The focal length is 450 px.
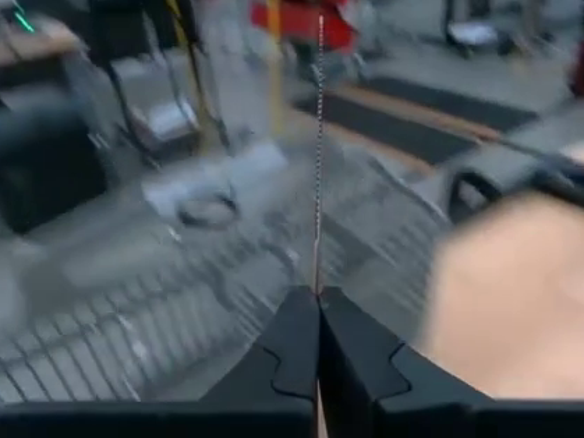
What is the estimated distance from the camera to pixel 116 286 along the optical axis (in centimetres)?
27.7

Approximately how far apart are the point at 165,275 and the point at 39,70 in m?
2.51

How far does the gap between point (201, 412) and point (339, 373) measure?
0.156ft

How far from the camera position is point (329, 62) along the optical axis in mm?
3810

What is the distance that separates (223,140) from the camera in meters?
3.00

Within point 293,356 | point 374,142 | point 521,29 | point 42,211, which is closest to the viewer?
point 293,356

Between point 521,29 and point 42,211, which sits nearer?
point 42,211

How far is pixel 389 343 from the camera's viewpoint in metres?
0.07

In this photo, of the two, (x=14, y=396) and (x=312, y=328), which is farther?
(x=14, y=396)

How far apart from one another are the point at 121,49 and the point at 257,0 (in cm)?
187.1

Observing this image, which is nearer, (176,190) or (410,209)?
(176,190)

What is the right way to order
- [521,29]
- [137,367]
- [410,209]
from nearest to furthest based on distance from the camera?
[137,367]
[410,209]
[521,29]

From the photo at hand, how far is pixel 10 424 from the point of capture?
0.111 feet

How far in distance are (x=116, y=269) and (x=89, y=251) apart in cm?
2.1

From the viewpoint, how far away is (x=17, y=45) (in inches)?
79.14

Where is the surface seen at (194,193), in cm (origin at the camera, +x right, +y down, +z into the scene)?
(-6.3, -1.6, 29.0)

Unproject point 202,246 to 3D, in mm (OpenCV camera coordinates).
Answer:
(-61, 19, 306)

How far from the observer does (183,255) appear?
29.9cm

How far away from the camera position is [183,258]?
300 millimetres

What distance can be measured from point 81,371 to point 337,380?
0.25 metres

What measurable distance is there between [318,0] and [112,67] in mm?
1709

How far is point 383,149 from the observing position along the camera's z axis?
105.89 inches

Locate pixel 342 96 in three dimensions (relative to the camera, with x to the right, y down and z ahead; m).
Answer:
(0.382, -0.935, 3.514)
